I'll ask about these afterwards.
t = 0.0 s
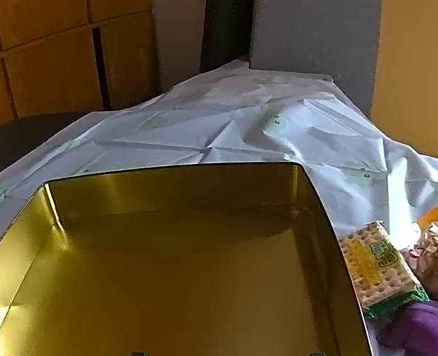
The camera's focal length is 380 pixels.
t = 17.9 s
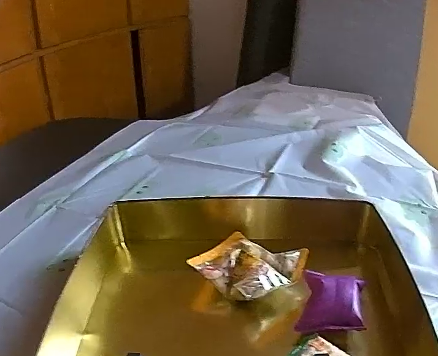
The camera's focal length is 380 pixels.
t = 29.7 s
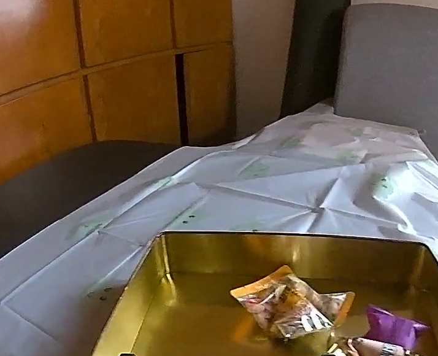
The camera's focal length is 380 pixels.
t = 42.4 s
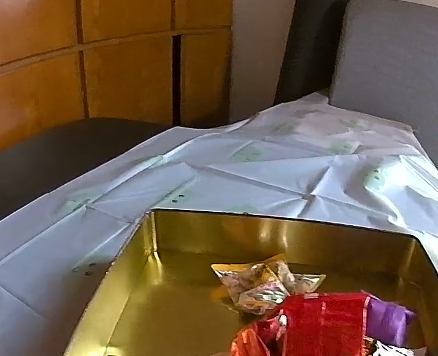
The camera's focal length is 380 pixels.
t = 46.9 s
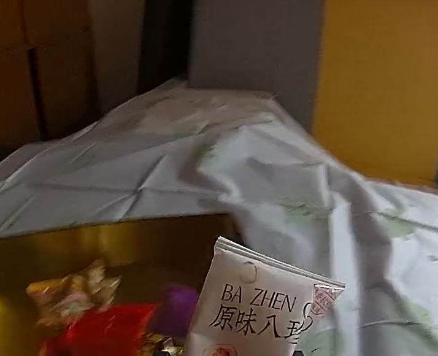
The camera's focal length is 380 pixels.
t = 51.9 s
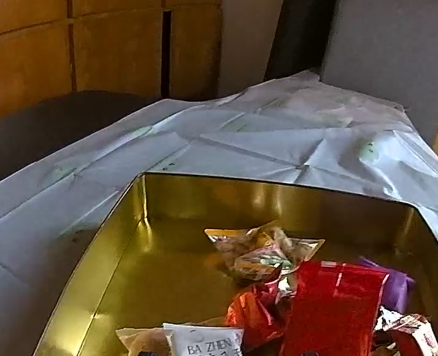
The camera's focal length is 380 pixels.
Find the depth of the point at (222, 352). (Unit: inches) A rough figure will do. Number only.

8

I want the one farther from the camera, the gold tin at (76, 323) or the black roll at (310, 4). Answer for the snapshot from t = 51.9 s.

black roll

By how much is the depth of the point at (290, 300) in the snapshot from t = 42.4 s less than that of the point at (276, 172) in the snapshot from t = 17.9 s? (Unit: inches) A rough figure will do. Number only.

11

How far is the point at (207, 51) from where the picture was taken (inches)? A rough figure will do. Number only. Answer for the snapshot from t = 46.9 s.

42

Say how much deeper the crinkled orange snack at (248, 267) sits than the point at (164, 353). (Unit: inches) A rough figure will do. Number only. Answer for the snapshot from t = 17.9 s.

2

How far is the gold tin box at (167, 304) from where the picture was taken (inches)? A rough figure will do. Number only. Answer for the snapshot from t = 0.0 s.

11

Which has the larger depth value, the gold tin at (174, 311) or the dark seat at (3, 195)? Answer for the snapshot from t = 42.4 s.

dark seat

